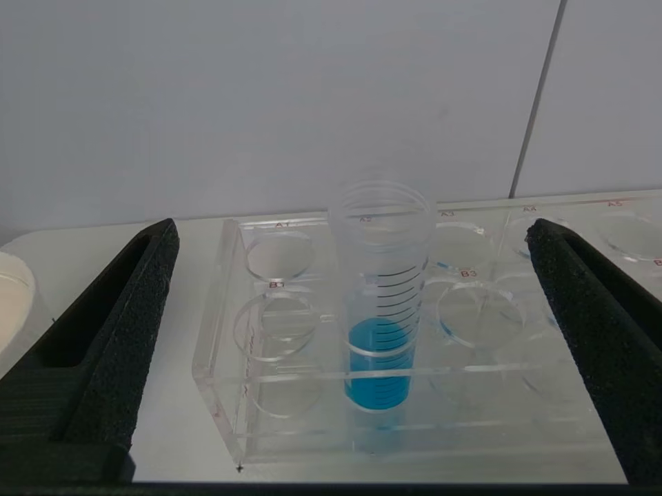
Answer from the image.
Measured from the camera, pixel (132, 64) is 24.5 cm away.
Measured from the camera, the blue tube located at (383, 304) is 14.5 cm away.
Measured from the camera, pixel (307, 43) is 24.3 cm away.
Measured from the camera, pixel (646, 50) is 25.6 cm away.
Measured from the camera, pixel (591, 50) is 25.4 cm away.
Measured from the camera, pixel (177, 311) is 27.8 cm away.
